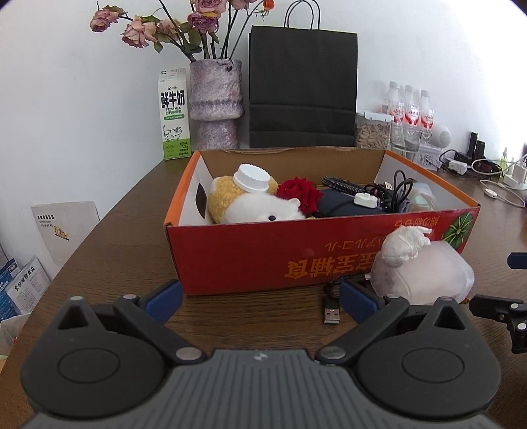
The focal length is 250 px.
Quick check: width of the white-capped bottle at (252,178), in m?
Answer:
around 0.039 metres
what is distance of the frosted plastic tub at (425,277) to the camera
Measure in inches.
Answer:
around 6.1 inches
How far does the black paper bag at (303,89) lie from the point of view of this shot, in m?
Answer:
around 0.504 metres
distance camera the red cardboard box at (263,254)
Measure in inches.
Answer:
around 7.2 inches
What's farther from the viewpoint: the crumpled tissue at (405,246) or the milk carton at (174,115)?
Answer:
the milk carton
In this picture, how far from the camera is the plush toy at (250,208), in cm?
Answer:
around 24.4 centimetres
